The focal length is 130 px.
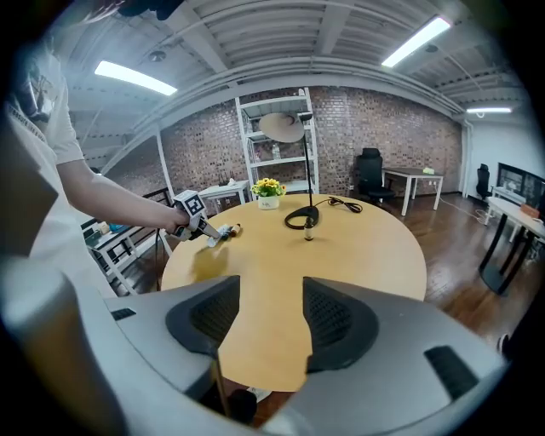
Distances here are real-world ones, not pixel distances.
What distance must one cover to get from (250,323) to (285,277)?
0.441 ft

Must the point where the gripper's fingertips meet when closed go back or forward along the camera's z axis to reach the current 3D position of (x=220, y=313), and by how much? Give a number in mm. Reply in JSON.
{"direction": "back", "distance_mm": 34}

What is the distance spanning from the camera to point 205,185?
2.645 metres

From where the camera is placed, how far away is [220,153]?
2356mm

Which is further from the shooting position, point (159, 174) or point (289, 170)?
point (159, 174)

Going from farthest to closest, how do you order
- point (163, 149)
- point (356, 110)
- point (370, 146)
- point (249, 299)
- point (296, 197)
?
point (163, 149)
point (370, 146)
point (356, 110)
point (296, 197)
point (249, 299)

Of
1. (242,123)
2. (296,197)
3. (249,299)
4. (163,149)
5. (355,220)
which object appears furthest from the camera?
(163,149)

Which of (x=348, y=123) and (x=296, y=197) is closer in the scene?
(x=296, y=197)

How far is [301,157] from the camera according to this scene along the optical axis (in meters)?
1.676

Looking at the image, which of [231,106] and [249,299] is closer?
[249,299]

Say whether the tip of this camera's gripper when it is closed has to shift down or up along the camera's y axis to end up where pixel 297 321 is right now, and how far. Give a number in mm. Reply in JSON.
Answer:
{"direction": "down", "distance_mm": 149}

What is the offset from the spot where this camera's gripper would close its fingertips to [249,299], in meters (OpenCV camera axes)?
(-0.039, 0.141, 0.145)

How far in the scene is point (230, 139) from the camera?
2.237 meters

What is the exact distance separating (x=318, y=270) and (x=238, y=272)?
21.4 cm

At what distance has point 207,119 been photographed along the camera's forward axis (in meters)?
2.109

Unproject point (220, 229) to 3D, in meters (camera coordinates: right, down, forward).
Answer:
(-0.211, 0.073, 0.524)

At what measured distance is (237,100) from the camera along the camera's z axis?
1.404 meters

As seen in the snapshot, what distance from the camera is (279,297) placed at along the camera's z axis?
0.810ft

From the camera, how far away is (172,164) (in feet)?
8.272

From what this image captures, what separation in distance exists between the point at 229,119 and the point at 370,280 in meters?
2.876

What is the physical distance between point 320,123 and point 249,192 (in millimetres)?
1855

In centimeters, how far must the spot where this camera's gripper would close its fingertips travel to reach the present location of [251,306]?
19.6

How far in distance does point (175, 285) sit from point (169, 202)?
3.386 metres

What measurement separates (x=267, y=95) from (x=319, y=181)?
75.52 inches

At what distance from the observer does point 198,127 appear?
2.176m

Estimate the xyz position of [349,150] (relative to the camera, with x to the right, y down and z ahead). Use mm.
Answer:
(1531, -1191, 2077)

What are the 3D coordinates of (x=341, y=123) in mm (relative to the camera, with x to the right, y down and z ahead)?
(1346, -1650, 1915)
